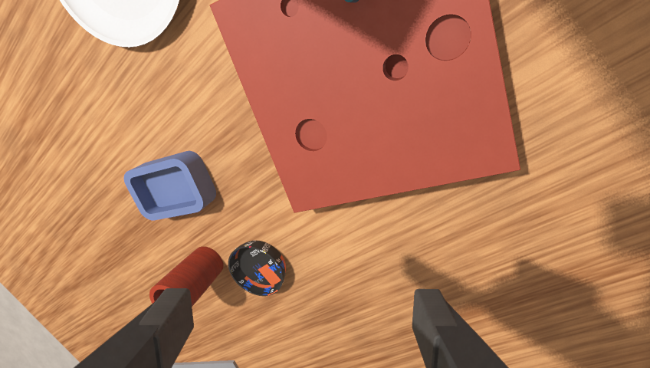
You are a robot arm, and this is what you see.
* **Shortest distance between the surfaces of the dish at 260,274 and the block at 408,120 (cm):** 6.5 centimeters
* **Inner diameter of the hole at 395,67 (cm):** 1.7 centimeters
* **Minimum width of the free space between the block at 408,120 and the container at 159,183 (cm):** 8.8 centimeters
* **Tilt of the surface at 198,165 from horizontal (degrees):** 90 degrees
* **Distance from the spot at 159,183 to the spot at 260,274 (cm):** 13.8 centimeters
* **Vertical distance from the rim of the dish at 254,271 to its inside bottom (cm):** 1.3 centimeters
